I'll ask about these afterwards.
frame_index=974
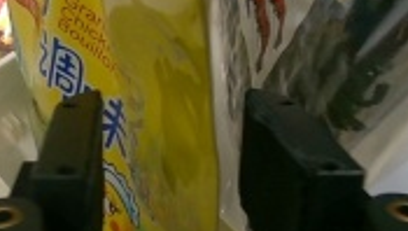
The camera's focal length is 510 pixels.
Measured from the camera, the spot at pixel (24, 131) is 0.25 meters away.
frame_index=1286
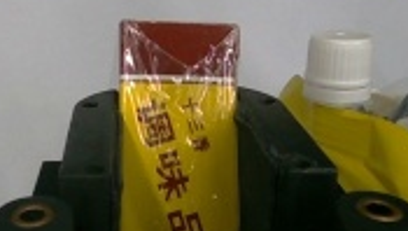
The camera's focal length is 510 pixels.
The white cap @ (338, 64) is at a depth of 0.16 meters.
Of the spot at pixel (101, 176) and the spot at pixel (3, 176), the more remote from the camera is the spot at pixel (3, 176).
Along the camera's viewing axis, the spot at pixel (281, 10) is 0.41 meters out.
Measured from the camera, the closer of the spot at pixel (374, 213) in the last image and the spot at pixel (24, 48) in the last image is the spot at pixel (374, 213) in the last image.
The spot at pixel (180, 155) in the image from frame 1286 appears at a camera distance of 0.10 meters.
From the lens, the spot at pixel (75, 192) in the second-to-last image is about 0.07 meters away.
